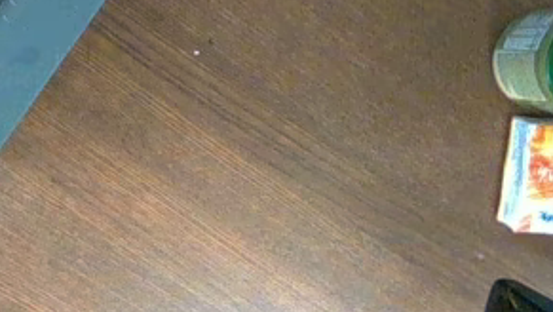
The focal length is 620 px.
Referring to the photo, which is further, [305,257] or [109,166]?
[305,257]

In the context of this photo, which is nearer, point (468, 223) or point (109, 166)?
point (109, 166)

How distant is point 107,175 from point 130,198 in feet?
0.071

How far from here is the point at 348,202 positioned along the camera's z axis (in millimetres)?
441

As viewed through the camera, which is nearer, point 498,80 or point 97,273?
point 97,273

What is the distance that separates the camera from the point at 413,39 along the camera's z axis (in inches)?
16.89

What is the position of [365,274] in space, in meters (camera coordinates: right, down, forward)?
(0.060, 0.082, 0.454)

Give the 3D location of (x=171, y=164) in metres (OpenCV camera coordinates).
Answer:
(-0.070, 0.006, 0.410)

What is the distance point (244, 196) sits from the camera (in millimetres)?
425

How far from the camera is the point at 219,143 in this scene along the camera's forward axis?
1.360ft

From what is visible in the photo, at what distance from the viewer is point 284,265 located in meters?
0.440

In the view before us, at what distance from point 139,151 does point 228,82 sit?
2.94 inches

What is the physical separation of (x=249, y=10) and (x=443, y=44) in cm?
13.5

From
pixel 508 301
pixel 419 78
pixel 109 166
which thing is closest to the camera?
pixel 508 301

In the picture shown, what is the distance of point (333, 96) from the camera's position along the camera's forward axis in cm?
42.5

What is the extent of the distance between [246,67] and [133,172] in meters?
0.102

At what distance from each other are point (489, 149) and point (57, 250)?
30.4 centimetres

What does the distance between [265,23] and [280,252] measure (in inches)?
6.15

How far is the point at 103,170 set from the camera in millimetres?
401

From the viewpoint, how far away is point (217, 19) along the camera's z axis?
15.69 inches

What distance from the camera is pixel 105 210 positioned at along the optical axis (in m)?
0.407

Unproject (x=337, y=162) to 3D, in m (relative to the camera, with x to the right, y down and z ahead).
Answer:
(0.040, 0.004, 0.434)

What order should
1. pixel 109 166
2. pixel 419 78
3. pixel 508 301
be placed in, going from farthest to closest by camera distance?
pixel 419 78
pixel 109 166
pixel 508 301
